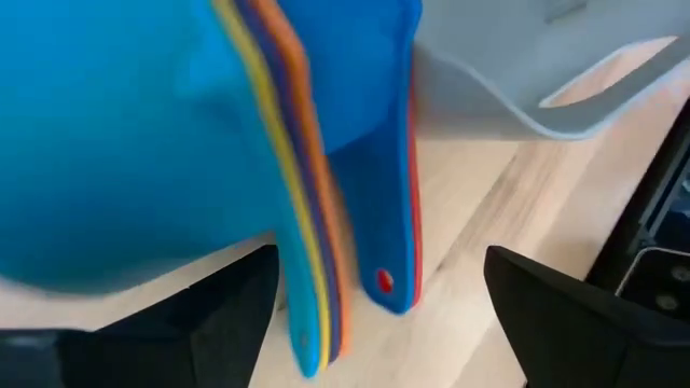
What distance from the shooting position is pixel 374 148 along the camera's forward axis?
0.352 ft

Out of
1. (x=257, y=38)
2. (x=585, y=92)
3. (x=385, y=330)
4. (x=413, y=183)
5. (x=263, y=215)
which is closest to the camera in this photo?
(x=257, y=38)

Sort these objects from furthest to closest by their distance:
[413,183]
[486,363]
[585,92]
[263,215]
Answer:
[585,92], [486,363], [413,183], [263,215]

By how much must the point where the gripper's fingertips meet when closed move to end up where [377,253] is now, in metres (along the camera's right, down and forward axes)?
(0.001, 0.003, 0.027)

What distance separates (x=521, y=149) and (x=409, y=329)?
11.1 cm

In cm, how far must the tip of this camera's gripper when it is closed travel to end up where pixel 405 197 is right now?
2.1

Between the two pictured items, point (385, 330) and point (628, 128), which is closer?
point (385, 330)

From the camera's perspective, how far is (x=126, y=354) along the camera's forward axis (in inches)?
1.77

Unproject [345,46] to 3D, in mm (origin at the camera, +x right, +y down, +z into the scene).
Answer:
(-1, -34, 77)

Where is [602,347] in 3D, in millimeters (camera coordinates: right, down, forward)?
(46, 27, 63)

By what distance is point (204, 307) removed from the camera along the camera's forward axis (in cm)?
6.6

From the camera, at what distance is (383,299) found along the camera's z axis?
14.1cm

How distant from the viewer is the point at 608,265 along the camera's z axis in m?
0.21

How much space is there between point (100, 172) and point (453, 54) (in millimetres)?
156

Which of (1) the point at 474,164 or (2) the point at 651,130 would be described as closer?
(1) the point at 474,164

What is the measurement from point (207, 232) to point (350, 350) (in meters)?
0.10

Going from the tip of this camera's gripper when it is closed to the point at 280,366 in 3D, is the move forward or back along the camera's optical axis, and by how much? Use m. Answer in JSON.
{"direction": "forward", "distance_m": 0.031}

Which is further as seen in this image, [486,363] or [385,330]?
[486,363]

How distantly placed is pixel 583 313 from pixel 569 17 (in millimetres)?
169

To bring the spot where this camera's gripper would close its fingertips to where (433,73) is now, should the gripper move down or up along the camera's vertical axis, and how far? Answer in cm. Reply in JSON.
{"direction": "up", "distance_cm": 5.0}

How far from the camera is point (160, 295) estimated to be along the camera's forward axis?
0.12 meters

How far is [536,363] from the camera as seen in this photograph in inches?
3.23

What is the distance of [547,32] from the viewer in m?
0.18

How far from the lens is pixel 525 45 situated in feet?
0.59

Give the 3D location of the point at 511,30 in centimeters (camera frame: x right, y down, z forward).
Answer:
(8.5, -8.7, 17.9)

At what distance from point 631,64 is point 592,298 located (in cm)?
23.6
